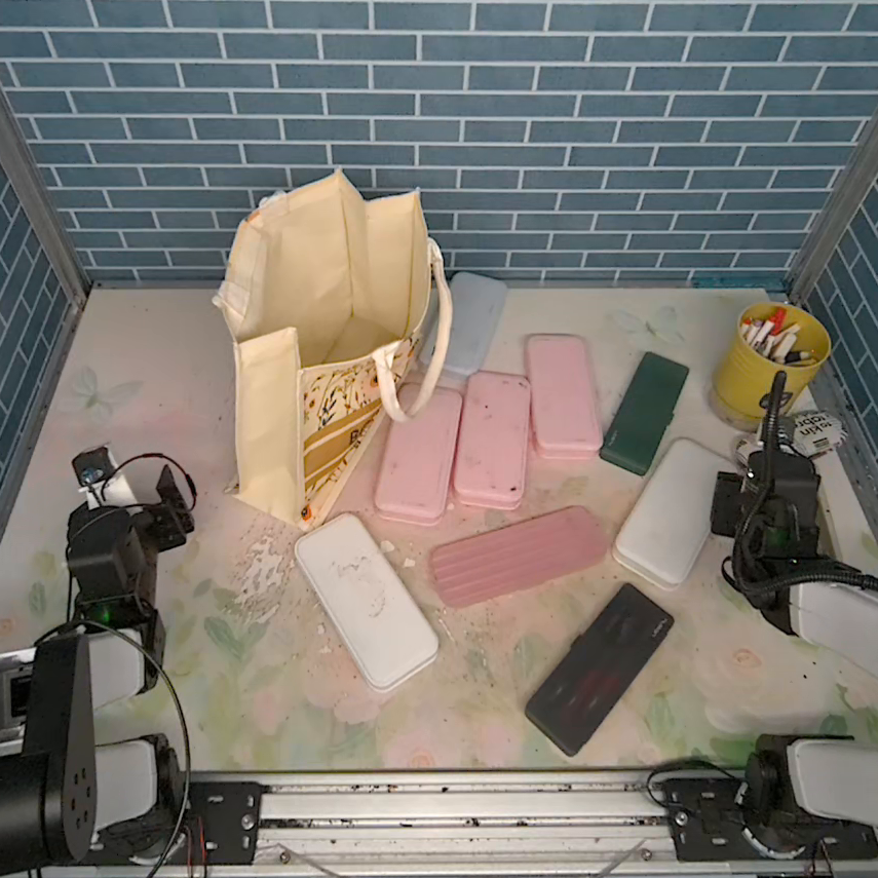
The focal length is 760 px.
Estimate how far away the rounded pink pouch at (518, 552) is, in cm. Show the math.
Edges: (434, 582), (602, 522)
Physical size ≈ 22.9 cm
Size in pixels = √((602 − 434)² + (582 − 522)²) = 178 px
Distance = focal length × physical size ÷ size in pixels = 760 × 22.9 ÷ 178 = 97.8 cm
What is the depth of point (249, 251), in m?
0.893
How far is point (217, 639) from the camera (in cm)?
87.3
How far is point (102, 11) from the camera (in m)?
0.922
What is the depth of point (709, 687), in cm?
84.5
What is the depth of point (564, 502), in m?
0.985
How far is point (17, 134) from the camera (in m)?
1.038
